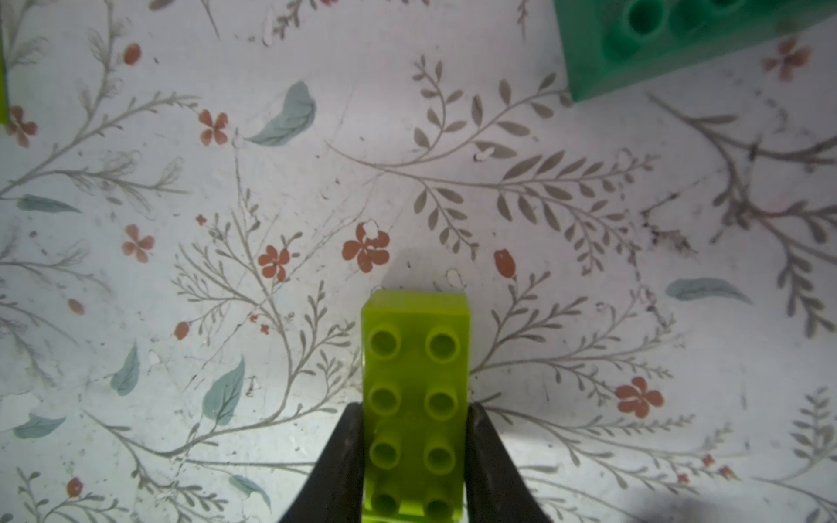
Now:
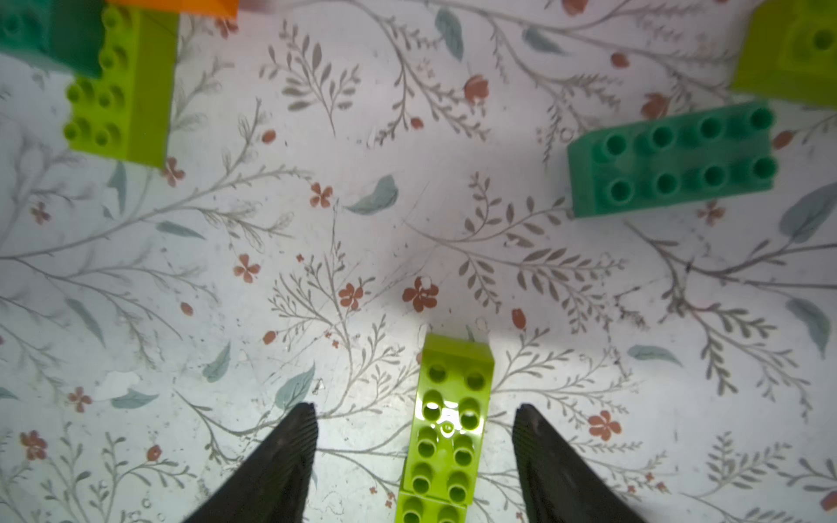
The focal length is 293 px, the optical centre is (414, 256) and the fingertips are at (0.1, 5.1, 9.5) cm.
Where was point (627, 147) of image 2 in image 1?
out of view
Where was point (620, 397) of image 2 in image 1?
[659, 356]
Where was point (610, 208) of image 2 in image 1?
[629, 53]
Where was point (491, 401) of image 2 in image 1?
[477, 379]
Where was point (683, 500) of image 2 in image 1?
[758, 486]
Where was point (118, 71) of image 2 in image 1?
out of view
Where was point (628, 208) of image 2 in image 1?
[655, 66]
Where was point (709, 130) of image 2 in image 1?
out of view
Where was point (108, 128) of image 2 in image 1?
out of view
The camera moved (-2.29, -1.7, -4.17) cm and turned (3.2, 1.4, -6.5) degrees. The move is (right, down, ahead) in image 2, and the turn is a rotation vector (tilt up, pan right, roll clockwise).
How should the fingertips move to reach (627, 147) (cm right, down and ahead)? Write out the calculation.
Same point in image 1: out of view, so can't triangulate
Depth ≈ 10.9 cm
Right of the camera ≈ 7.9 cm
Down from the camera ≈ -3.8 cm
Offset = (right, down, depth) − fingertips = (7.9, -3.8, 10.9) − (0.1, 5.1, 9.5) = (7.8, -8.9, 1.4) cm
Would the fingertips close on that exact spot? no
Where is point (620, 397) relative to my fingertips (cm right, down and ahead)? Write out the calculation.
Same point in image 1: (659, 356)
Lens distortion: small
Corrected for the turn = (659, 356) rotated by (-3.2, -1.4, 6.5) degrees = (639, 400)
Disparity in x = 639 − 620 = 19 px
Pixels from centre = 639 − 414 = 225 px
Depth = (focal length × move right − pixels from centre × move ahead) / disparity = (293 × (-2.29) − 225 × (-4.17)) / 19 = (-670.97 − (-938.25)) / 19 = 267.28 / 19 = 14.1 cm
Right of the camera ≈ 9.9 cm
Down from the camera ≈ 6.4 cm
Offset = (right, down, depth) − fingertips = (9.9, 6.4, 14.1) − (0.1, 5.1, 9.5) = (9.8, 1.3, 4.6) cm
Would the fingertips close on that exact spot? no
